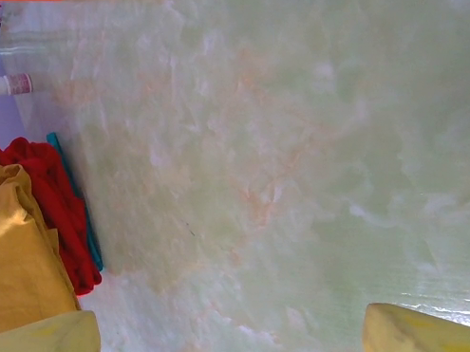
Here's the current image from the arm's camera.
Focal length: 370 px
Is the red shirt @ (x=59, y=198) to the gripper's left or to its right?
left
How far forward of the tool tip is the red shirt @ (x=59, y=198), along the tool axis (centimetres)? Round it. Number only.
35
